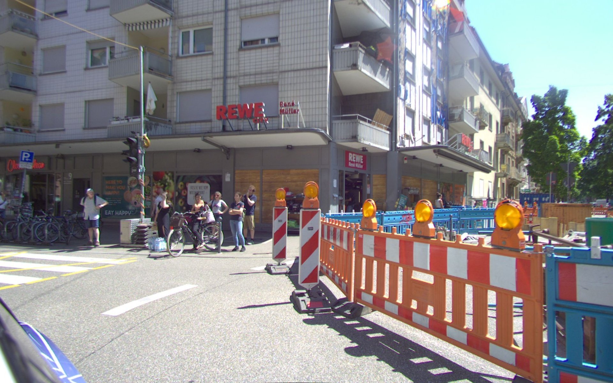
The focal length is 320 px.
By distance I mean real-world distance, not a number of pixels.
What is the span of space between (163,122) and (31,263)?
9.11 meters

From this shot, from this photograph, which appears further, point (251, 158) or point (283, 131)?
point (251, 158)

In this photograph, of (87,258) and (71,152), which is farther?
(71,152)

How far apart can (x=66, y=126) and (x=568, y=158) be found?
3823 centimetres

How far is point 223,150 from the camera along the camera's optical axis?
524 inches

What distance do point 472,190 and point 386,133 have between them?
49.2ft

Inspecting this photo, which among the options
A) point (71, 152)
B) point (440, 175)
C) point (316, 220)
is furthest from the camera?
point (440, 175)

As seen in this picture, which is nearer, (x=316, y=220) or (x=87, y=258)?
(x=316, y=220)

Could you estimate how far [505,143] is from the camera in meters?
33.3

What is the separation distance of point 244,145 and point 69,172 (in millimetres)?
9665

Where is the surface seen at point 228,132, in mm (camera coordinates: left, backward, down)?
(2561, -11191, -1982)

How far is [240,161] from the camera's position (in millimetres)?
13091

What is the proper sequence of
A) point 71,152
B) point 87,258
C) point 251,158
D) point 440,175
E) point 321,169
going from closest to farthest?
point 87,258, point 321,169, point 251,158, point 71,152, point 440,175

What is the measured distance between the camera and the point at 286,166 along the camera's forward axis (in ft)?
41.2

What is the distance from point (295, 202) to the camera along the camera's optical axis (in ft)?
40.1

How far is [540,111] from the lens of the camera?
32.4 m

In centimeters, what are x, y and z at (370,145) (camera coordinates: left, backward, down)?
(-273, -1265, -173)

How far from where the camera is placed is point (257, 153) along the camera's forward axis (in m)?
12.9

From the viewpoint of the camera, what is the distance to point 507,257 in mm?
8590

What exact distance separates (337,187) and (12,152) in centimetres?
1545

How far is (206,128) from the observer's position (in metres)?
13.1

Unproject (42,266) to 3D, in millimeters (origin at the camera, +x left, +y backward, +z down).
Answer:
(5845, -7180, 1660)

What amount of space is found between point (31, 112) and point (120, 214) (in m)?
8.95
